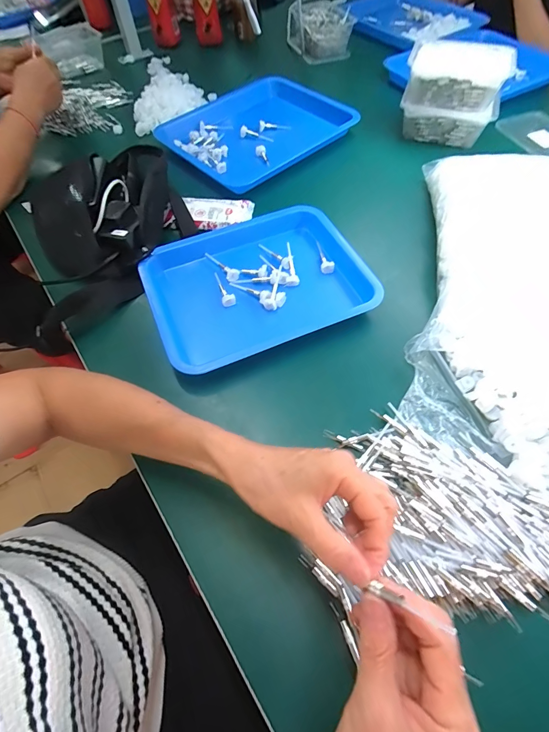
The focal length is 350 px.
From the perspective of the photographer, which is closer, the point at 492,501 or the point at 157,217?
the point at 492,501

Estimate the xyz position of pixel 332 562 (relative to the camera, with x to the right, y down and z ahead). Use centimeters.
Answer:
(3.6, 12.2, 22.0)

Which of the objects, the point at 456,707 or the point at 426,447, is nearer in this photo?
the point at 456,707

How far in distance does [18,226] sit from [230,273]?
39.2 centimetres

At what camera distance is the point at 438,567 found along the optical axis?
0.303 metres

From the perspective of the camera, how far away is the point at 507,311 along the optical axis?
0.455m

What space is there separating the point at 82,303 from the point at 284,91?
68.7 centimetres

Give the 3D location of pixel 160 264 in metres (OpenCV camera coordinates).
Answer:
(-0.162, -0.145, 0.506)

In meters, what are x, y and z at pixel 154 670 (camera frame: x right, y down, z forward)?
(-0.125, 0.317, 0.369)

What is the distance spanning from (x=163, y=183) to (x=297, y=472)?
501 mm

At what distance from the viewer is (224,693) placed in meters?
0.419

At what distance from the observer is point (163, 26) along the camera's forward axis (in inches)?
35.56

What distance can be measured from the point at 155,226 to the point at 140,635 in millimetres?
527

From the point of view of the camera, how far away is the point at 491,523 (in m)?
0.324

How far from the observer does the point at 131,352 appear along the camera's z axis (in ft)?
1.699

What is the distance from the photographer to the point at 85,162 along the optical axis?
0.535 meters

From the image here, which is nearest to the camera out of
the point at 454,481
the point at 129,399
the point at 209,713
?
the point at 129,399

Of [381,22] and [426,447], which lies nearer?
[426,447]

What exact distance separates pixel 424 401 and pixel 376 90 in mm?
828

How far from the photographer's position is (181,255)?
51.4 cm

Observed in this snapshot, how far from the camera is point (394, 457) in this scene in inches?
14.39

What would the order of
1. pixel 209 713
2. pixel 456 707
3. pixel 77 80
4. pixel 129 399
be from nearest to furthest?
pixel 456 707
pixel 129 399
pixel 209 713
pixel 77 80

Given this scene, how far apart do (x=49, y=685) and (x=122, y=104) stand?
3.220 feet
